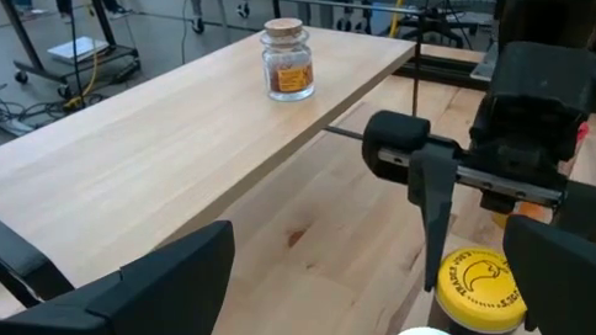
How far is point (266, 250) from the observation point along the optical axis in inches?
15.86

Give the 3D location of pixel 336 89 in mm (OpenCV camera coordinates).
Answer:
(35, -70, 355)

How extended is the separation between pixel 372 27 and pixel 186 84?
113.47 inches

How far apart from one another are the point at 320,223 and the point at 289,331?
0.129 meters

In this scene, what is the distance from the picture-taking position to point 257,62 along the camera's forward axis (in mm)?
426

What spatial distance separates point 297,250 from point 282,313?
0.072 meters

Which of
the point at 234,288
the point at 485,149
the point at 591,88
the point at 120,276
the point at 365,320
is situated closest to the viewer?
the point at 120,276

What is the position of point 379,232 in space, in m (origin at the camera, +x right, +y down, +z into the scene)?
(0.085, 0.067, 0.407)

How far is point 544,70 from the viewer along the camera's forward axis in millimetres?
190

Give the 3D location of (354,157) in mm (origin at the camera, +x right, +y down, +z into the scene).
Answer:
(75, -14, 525)

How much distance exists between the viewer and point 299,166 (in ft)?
1.701

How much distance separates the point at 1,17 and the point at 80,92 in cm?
192.7

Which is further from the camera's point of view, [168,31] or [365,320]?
[168,31]

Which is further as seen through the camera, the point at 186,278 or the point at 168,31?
the point at 168,31

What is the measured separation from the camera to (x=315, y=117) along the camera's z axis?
0.315 metres

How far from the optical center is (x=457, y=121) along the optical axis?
0.575 meters

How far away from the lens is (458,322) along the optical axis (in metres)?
0.200

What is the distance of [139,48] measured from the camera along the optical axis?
3.206 m

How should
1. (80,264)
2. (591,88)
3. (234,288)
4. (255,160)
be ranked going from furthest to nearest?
(234,288) → (255,160) → (80,264) → (591,88)

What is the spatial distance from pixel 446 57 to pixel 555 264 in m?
0.719

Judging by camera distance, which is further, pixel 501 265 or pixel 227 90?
pixel 227 90

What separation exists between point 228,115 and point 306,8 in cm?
266.4

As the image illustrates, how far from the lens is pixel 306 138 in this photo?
30.6 cm
